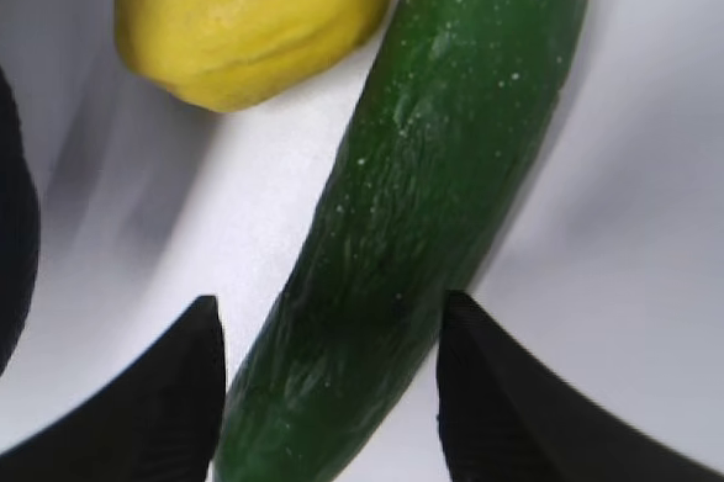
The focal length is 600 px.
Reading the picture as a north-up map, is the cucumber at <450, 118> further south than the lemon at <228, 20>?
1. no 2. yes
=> 2
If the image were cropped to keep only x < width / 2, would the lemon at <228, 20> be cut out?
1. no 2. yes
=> 1
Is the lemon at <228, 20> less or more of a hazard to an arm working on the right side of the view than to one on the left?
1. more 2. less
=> 2
